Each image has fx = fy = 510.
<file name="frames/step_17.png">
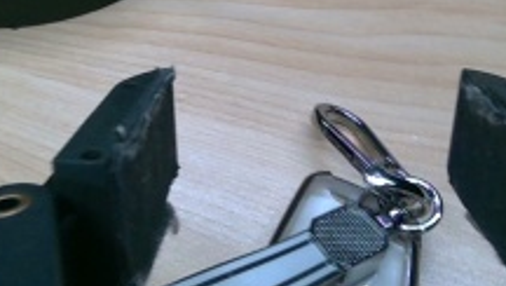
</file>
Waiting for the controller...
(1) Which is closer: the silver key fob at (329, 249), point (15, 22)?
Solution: The silver key fob at (329, 249)
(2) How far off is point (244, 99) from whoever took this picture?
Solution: 184 millimetres
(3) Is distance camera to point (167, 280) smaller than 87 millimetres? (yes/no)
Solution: No
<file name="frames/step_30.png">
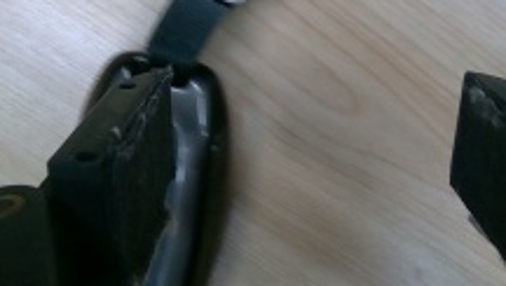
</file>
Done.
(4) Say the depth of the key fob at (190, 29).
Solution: 118 millimetres
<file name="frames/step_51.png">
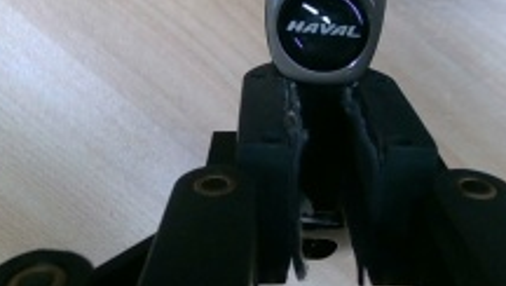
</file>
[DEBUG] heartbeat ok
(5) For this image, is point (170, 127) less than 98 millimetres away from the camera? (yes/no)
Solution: No
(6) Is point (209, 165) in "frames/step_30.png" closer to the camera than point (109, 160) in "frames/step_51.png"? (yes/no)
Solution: Yes
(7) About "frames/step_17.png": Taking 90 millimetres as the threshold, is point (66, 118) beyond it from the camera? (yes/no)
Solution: Yes
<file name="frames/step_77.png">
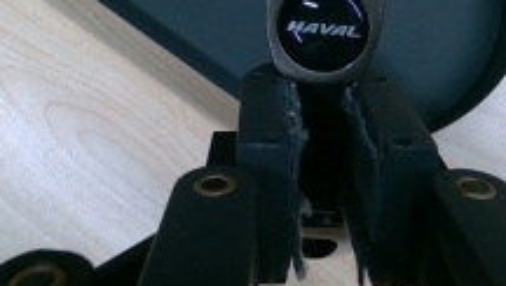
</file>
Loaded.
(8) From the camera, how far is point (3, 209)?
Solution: 247 millimetres
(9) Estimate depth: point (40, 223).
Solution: 246 millimetres
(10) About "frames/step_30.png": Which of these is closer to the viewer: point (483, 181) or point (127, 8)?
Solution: Point (483, 181)
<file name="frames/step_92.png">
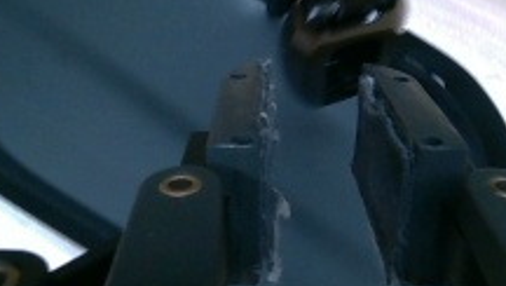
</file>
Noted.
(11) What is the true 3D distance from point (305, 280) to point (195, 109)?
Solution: 98 millimetres
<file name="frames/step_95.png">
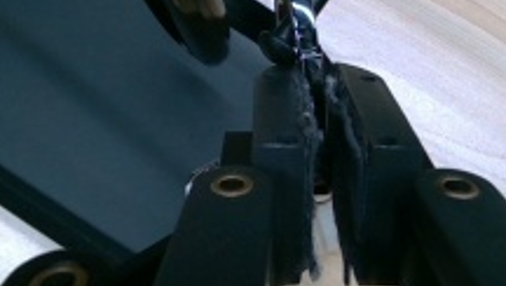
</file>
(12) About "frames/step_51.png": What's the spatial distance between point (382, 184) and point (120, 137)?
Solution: 147 millimetres
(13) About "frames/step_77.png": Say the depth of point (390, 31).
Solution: 241 millimetres
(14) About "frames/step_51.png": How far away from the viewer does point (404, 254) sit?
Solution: 76 millimetres
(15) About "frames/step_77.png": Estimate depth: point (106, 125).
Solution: 246 millimetres
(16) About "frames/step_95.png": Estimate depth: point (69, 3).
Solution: 293 millimetres
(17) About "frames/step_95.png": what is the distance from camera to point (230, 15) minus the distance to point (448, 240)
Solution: 225 millimetres
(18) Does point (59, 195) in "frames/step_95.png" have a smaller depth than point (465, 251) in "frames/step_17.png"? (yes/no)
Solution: No
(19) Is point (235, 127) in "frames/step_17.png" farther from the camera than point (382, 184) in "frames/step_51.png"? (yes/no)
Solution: Yes
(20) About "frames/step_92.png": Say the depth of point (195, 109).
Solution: 256 millimetres
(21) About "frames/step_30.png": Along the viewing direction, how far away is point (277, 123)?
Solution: 140 millimetres
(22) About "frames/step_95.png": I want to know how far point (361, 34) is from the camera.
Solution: 295 millimetres
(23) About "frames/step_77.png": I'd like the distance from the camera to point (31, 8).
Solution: 247 millimetres
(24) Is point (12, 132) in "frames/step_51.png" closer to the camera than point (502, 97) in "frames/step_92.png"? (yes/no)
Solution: Yes
